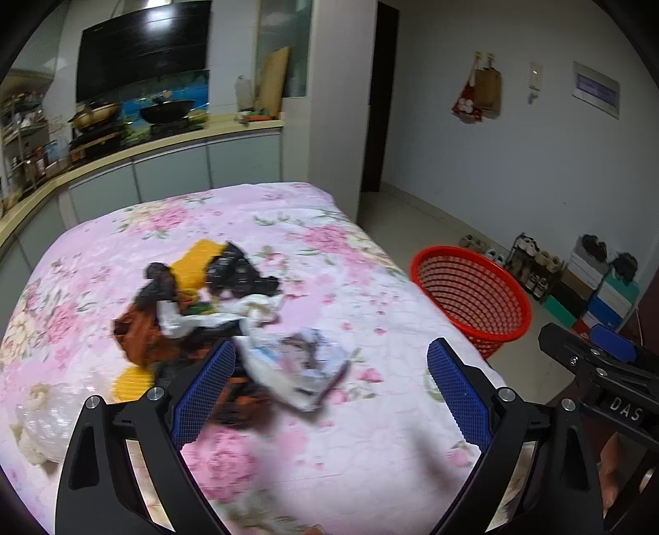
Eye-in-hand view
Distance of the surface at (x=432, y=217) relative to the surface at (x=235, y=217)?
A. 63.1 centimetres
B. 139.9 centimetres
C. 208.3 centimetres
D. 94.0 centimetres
C.
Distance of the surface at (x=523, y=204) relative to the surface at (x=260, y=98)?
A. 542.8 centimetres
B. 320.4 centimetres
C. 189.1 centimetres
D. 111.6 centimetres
C.
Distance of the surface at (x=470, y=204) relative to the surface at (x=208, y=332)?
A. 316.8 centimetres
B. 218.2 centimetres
B.
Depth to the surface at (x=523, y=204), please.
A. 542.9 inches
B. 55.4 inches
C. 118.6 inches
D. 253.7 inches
B.
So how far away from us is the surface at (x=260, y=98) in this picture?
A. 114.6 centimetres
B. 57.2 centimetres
A.
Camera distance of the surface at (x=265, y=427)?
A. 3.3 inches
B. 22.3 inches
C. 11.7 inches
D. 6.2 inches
D.
